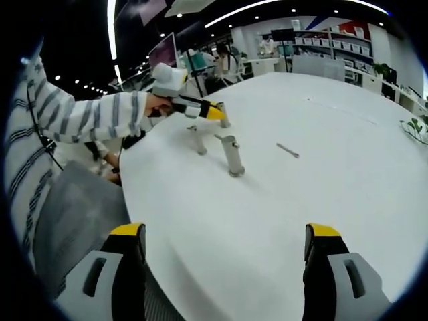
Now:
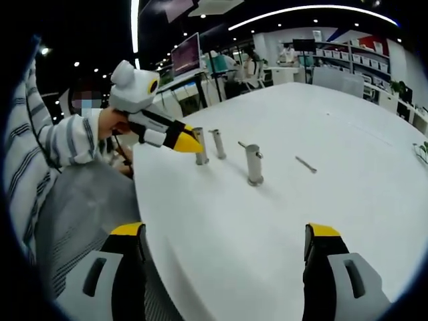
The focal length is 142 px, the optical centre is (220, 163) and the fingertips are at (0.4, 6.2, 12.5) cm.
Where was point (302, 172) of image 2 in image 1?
[283, 159]
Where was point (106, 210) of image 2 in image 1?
[101, 217]
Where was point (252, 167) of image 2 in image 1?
[231, 158]
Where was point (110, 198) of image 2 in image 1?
[103, 207]
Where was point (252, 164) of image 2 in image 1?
[230, 155]
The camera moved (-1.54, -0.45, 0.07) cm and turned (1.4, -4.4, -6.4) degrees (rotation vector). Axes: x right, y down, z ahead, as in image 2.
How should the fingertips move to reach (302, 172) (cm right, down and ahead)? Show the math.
Match in image 1: (283, 159)
Lens distortion: too large to triangulate
Estimated depth ≈ 21.5 cm
Right of the camera ≈ 14.0 cm
Down from the camera ≈ 1.6 cm
Offset = (right, down, depth) - fingertips = (14.0, 1.6, 21.5) - (0.4, 6.2, 12.5) = (13.6, -4.6, 9.0) cm
Is that point where the fingertips would close? no
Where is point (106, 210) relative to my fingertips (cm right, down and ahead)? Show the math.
Match in image 1: (101, 217)
Lens distortion: too large to triangulate
Estimated depth ≈ 18.4 cm
Right of the camera ≈ -20.6 cm
Down from the camera ≈ 8.6 cm
Offset = (right, down, depth) - fingertips = (-20.6, 8.6, 18.4) - (0.4, 6.2, 12.5) = (-21.0, 2.4, 5.9) cm
Is that point where the fingertips would close? no
